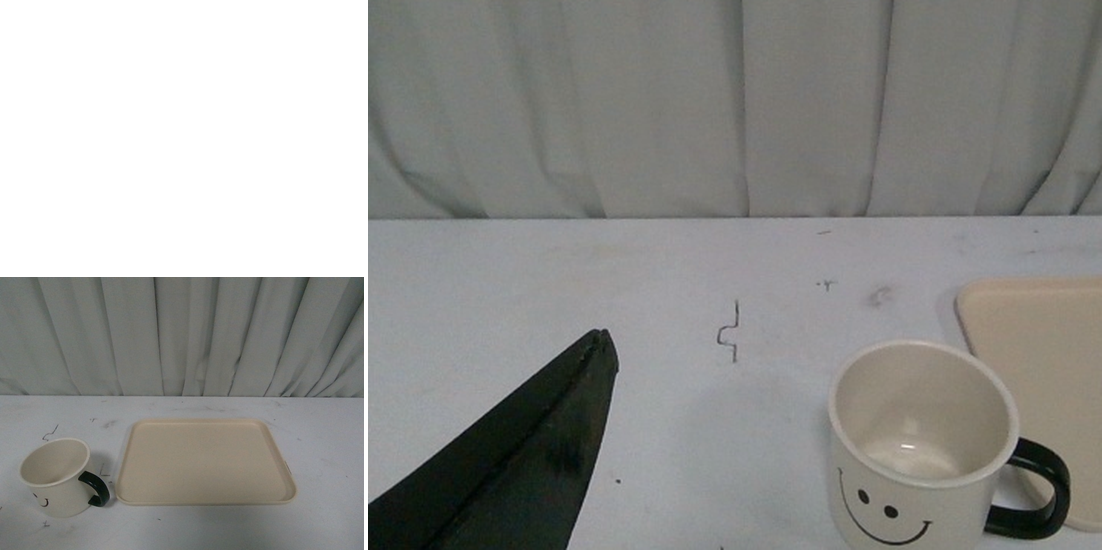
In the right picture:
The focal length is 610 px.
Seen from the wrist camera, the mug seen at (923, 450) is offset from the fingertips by 72 millimetres right.
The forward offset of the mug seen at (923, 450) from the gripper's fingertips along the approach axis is 179 millimetres.
